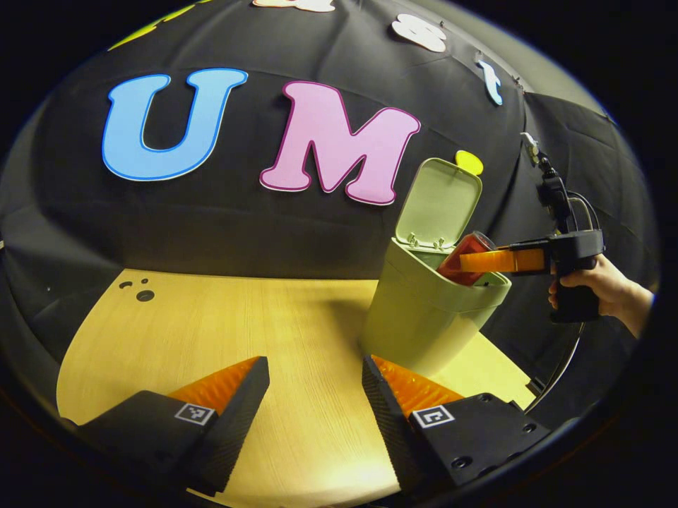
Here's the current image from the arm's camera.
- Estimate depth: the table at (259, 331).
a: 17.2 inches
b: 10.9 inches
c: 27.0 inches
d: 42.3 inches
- a: 17.2 inches
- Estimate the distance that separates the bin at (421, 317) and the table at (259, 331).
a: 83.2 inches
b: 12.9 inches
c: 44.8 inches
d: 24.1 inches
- b: 12.9 inches
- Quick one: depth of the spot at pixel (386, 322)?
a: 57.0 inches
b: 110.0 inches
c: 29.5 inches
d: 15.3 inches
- d: 15.3 inches
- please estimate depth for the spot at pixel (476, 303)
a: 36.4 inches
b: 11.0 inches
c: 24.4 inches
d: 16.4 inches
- b: 11.0 inches
